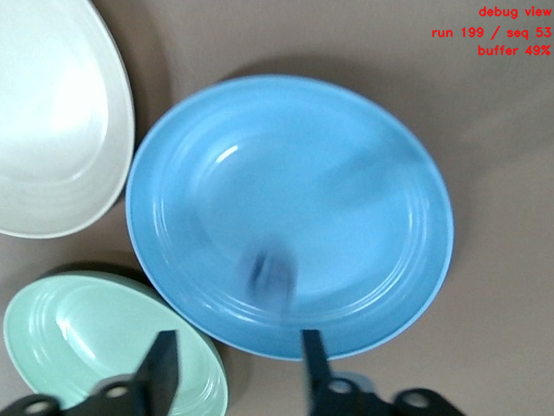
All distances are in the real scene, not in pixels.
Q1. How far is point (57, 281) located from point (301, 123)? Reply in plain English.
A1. Around 22.5 cm, point to point.

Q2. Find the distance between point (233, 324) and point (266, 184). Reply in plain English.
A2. Roughly 10.6 cm.

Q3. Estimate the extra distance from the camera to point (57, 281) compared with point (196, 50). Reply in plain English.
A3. Just about 7.9 cm.

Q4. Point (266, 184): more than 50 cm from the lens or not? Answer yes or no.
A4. No.

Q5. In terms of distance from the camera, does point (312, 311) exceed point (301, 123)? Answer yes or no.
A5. Yes.

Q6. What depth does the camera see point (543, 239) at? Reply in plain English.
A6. Depth: 25.5 cm.

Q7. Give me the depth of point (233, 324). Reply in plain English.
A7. Roughly 29.7 cm.

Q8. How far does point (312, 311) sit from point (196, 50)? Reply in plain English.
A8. About 18.5 cm.

